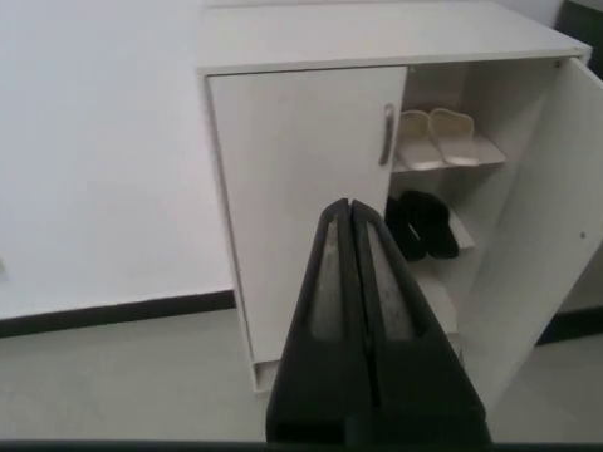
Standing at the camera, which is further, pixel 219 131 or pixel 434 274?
pixel 434 274

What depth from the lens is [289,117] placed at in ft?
1.57

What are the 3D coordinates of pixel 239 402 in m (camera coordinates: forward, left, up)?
(0.885, 0.134, -0.381)

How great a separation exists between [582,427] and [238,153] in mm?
927

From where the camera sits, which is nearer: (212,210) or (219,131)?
(219,131)

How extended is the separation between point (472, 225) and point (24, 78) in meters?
0.81

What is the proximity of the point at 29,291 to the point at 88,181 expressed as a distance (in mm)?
342

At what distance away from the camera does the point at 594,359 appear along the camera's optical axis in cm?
96.1

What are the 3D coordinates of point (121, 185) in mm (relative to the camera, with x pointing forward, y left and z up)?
(798, 345, 78)

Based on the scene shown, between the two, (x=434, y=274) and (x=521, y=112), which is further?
(x=434, y=274)

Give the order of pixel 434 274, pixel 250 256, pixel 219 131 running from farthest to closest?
pixel 434 274
pixel 250 256
pixel 219 131

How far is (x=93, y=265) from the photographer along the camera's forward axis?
2.985 ft

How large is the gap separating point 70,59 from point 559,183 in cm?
75.4

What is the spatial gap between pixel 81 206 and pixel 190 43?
390mm

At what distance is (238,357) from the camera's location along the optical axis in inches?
37.69

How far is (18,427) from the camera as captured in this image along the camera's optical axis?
2.800 feet

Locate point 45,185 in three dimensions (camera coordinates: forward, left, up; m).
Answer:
(0.776, 0.473, 0.076)

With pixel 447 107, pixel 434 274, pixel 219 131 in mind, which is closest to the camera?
pixel 219 131

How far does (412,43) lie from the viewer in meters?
0.50

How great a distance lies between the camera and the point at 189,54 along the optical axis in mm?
663

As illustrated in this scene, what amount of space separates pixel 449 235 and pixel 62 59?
2.392ft

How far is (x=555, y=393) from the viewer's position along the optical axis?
2.965ft

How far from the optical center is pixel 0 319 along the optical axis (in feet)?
3.16
